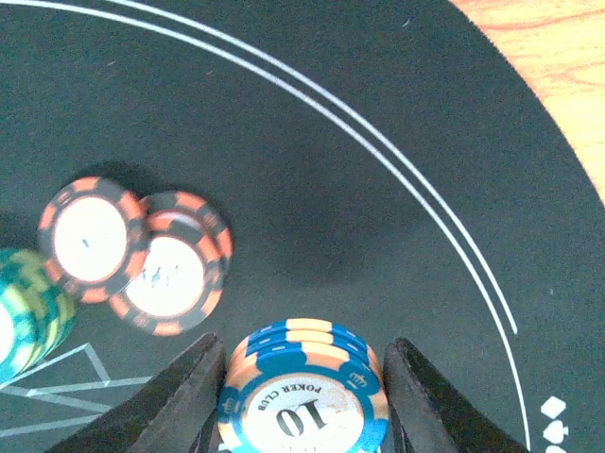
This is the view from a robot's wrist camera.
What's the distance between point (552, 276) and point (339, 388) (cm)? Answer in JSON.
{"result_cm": 10.1}
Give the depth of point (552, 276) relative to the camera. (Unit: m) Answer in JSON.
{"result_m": 0.133}
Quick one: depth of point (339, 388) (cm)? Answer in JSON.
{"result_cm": 7.7}
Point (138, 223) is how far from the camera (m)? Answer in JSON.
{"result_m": 0.116}
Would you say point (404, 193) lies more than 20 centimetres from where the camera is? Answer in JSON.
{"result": false}
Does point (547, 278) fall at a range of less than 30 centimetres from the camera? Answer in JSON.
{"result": true}
